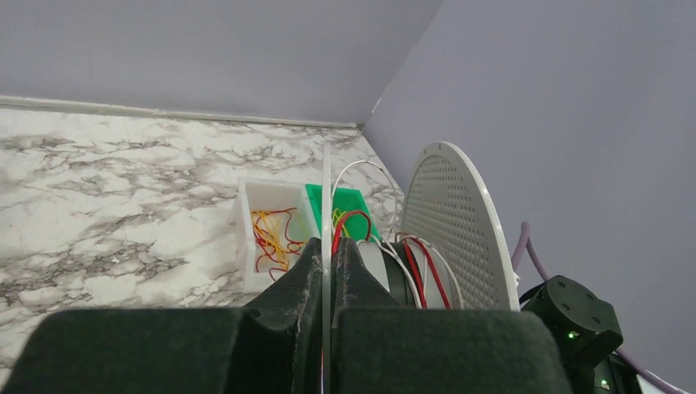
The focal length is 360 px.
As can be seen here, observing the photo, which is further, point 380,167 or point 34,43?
point 380,167

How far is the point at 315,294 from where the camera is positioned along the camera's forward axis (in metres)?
0.088

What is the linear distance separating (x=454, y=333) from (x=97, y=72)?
0.758 meters

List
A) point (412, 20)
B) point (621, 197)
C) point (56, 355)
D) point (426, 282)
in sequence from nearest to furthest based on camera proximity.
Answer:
point (56, 355) → point (426, 282) → point (621, 197) → point (412, 20)

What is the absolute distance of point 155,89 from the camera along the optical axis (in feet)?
2.215

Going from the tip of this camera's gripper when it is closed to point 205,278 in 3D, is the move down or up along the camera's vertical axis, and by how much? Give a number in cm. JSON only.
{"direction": "down", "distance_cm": 9.6}

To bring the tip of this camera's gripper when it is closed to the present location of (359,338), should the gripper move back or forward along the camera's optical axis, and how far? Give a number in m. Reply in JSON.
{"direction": "back", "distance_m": 0.117}

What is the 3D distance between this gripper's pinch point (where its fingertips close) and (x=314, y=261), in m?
0.037

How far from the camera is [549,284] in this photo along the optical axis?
319 mm

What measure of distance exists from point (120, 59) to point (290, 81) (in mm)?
335

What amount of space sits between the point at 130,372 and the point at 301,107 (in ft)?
2.975

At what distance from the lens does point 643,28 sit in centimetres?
56.7

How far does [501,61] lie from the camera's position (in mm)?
744

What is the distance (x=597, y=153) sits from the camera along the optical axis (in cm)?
62.9

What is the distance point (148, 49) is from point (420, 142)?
0.627 m

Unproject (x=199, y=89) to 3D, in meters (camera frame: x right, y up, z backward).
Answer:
(-0.309, 0.228, -0.720)

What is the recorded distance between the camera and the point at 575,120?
25.58 inches

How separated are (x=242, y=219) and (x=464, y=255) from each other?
42.4 cm

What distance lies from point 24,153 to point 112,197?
0.445 ft

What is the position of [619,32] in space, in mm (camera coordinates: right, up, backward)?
(450, 283, -591)

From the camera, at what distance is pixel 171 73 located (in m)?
0.664

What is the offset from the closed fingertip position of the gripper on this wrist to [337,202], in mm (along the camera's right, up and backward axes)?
(-19, 16, -544)

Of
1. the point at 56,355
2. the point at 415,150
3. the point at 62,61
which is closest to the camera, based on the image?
the point at 56,355

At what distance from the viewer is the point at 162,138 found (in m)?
0.659

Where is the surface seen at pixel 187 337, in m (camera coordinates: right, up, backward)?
(-0.015, -0.012, -0.032)

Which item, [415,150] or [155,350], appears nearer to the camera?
[155,350]

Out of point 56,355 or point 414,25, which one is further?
point 414,25
